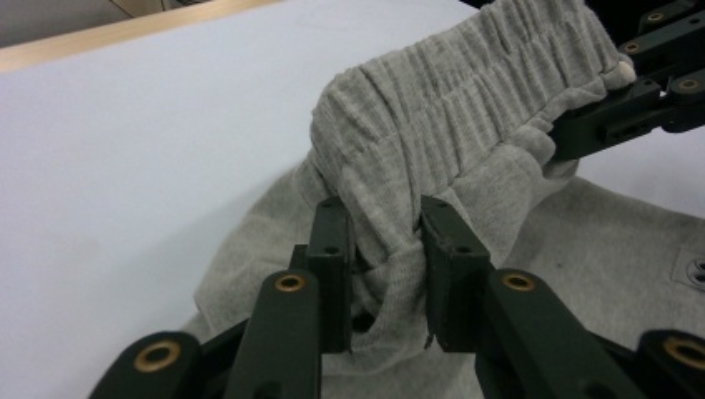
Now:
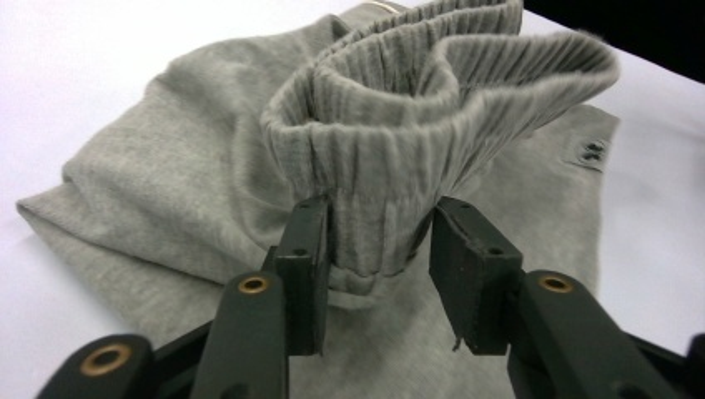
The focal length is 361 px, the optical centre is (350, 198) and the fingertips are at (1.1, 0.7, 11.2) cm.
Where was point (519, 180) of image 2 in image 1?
[625, 306]
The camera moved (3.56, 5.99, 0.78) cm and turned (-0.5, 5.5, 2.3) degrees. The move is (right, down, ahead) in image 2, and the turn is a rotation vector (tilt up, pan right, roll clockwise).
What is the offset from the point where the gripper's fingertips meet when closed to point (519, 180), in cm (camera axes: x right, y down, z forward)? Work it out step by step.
Same point in image 1: (625, 306)
Lens distortion: small
With the camera's turn undone = (625, 306) rotated by (0.5, -5.5, -2.3) degrees = (577, 286)
Shift in y = 286 − 180 = 106 px
Pixels from centre = 286 − 198 = 88 px
Depth = (focal length × move down − pixels from centre × move ahead) ÷ shift = (361 × 5.99 − 88 × 0.78) ÷ 106 = (2162.39 − 68.64) ÷ 106 = 2093.75 ÷ 106 = 19.8 cm
Right of the camera = (x − centre x) × depth ÷ focal length = (519 − 350) × 19.8 ÷ 361 = 9.3 cm
Down from the camera = (y − centre y) × depth ÷ focal length = (180 − 198) × 19.8 ÷ 361 = -1.0 cm
Offset = (right, down, depth) − fingertips = (9.3, -1.0, 19.8) − (1.1, 0.7, 11.2) = (8.2, -1.7, 8.6) cm
Would the fingertips close on that exact spot? no
